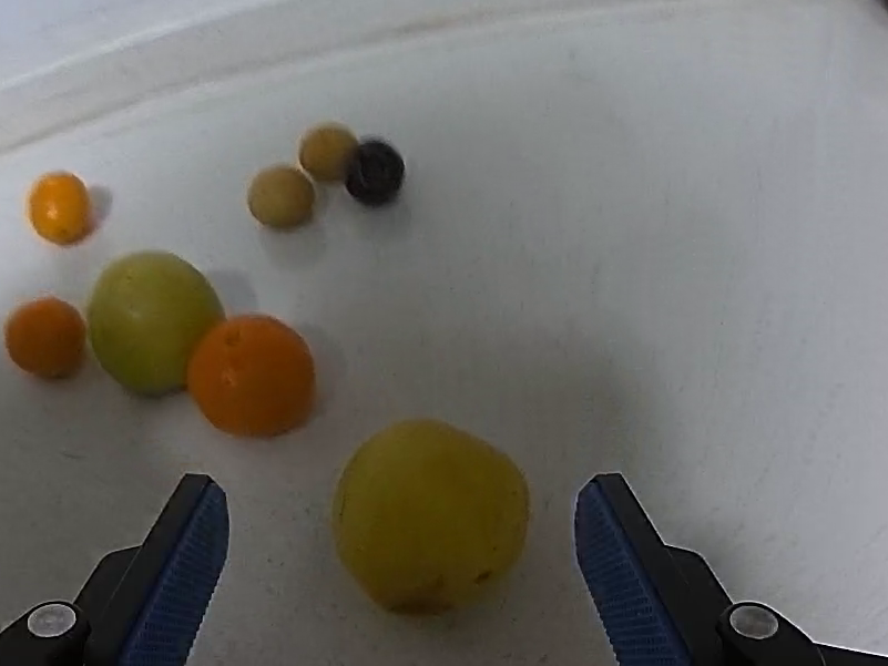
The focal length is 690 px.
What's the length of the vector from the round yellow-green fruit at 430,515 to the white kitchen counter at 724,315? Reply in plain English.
Straight-line distance, the round yellow-green fruit at 430,515 to the white kitchen counter at 724,315: 14.3 cm.
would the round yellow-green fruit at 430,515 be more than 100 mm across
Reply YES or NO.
NO
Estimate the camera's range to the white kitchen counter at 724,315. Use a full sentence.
The white kitchen counter at 724,315 appears at a camera distance of 22.7 cm.
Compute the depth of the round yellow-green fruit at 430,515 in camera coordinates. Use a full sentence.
The round yellow-green fruit at 430,515 sits 14.5 cm from the camera.
